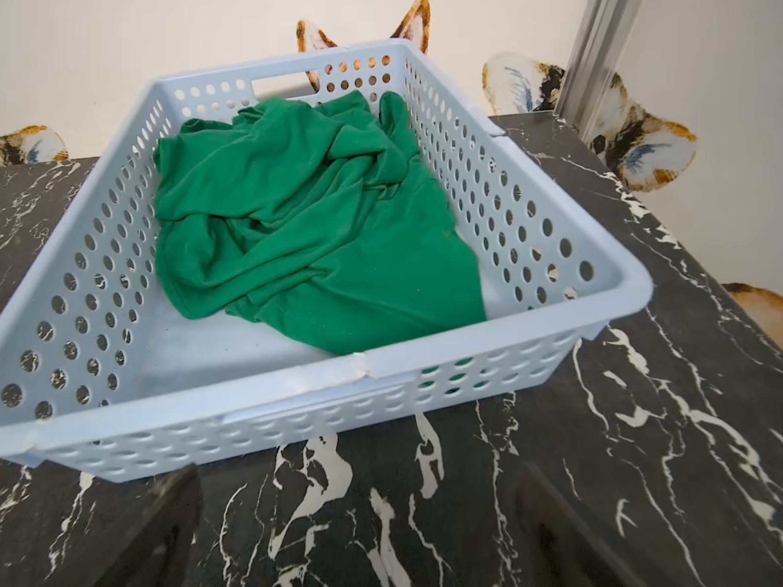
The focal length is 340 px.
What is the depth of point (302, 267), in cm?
24.4
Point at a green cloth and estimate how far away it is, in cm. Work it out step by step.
Position in the image: (308, 235)
Endpoints: (156, 262), (443, 194)
Size in the image = sqrt((443 - 156)^2 + (262 - 194)^2) = 295 px
Real size: about 22.7 cm
Depth = focal length * real size / size in the image = 340 * 22.7 / 295 = 26.2 cm
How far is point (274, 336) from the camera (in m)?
0.225
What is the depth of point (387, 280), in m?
0.236
